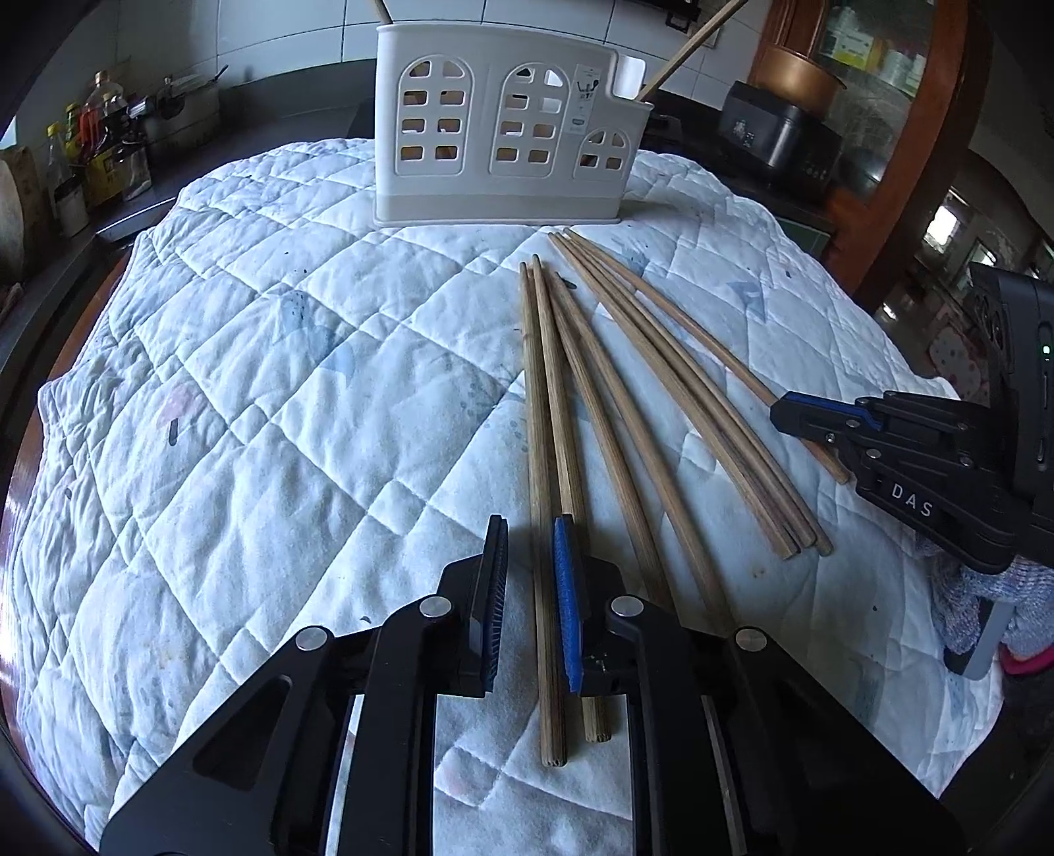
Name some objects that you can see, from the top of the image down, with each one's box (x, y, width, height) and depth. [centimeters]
white plastic basket: [375, 22, 277, 203], 19.7 cm
black kitchen appliance: [718, 82, 124, 119], 62.9 cm
wooden chopstick: [564, 230, 269, 325], 14.3 cm
wooden chopstick: [569, 232, 281, 252], 20.9 cm
wooden chopstick: [549, 233, 249, 326], 15.6 cm
wooden chopstick: [531, 255, 80, 488], 9.3 cm
wooden chopstick: [520, 263, 47, 503], 9.0 cm
wooden chopstick: [544, 269, 132, 345], 12.8 cm
wooden chopstick: [550, 288, 186, 347], 12.9 cm

